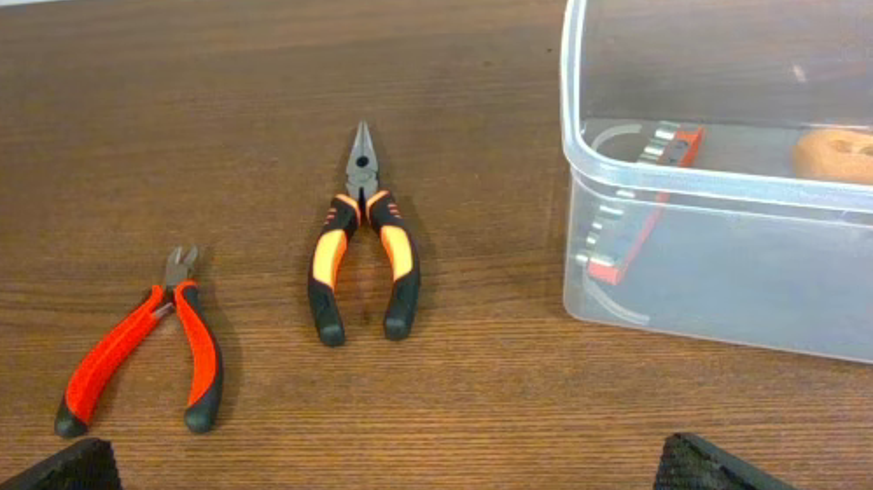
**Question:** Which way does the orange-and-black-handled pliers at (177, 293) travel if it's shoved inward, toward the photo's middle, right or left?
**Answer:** right

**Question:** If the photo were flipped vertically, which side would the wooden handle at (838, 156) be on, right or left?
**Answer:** right

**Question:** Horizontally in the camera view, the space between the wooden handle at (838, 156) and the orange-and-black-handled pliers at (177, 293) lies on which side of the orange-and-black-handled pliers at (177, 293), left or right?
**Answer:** right

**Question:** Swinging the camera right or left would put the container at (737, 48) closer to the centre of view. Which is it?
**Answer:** right

